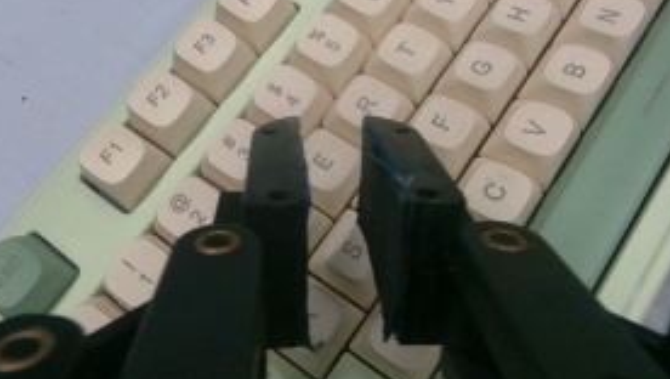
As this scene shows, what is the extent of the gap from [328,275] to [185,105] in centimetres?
5.8

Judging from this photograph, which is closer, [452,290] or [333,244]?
[452,290]

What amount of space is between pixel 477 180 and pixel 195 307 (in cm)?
7.9

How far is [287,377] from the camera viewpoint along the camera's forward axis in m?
0.111

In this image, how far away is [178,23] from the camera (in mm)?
198

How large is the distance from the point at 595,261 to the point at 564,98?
4.0 centimetres

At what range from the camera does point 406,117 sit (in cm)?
13.5

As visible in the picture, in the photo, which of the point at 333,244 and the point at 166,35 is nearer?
the point at 333,244

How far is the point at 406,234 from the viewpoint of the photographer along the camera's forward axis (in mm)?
82

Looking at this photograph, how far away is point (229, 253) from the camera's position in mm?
73

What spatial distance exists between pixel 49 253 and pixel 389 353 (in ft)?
0.283

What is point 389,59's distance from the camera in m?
0.137

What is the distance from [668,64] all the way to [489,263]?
0.089 m

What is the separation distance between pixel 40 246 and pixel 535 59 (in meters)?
0.134

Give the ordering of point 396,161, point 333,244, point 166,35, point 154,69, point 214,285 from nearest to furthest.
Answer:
1. point 214,285
2. point 396,161
3. point 333,244
4. point 154,69
5. point 166,35

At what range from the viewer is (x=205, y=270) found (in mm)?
70

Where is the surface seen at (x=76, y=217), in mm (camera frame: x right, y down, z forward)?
(-68, 7, 135)

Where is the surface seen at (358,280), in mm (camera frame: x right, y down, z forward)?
(5, 20, 117)

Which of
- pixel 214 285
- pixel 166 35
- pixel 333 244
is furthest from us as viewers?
pixel 166 35

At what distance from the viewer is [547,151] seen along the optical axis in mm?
122

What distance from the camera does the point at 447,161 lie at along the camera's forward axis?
4.98 inches

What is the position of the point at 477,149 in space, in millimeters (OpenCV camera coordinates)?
(35, -10, 132)

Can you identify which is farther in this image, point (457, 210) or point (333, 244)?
point (333, 244)
